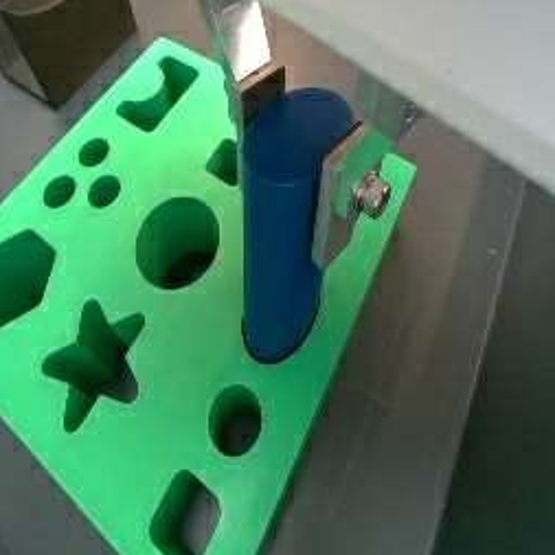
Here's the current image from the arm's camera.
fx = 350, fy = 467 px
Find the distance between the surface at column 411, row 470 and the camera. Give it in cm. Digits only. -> 20.6
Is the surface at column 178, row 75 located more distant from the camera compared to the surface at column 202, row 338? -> Yes
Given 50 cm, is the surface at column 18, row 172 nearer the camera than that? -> Yes
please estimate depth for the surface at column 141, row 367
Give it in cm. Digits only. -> 18.1
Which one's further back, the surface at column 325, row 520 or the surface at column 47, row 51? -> surface at column 47, row 51
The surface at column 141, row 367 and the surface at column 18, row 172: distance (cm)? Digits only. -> 23.0
